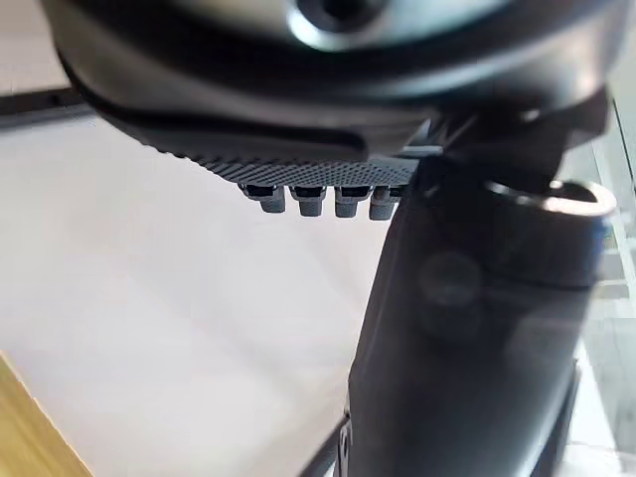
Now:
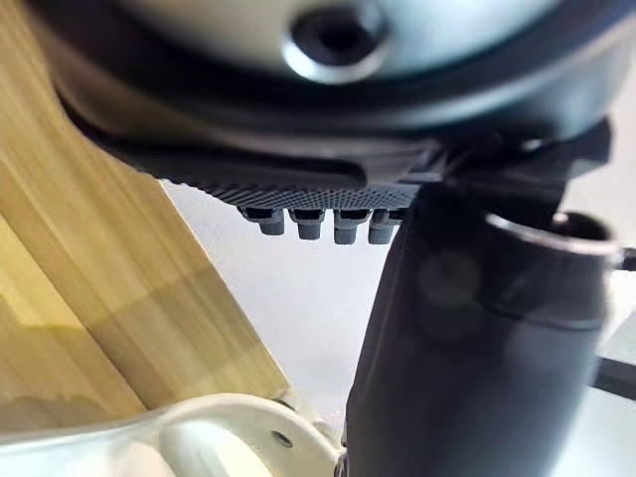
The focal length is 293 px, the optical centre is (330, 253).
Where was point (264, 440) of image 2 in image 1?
out of view
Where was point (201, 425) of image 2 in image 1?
out of view
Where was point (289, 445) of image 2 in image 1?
out of view
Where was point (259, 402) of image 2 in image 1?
out of view
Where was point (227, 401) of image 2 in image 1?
out of view
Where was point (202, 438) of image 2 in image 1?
out of view
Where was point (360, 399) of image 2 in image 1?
on the gripper
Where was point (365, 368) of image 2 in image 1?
on the gripper
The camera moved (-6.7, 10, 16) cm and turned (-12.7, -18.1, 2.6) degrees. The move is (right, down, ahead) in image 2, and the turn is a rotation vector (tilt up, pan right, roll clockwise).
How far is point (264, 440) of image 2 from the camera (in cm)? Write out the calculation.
In image 1: out of view, so can't triangulate
Estimated depth ≈ 15.1 cm
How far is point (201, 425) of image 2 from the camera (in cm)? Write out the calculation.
In image 1: out of view, so can't triangulate
Estimated depth ≈ 13.3 cm
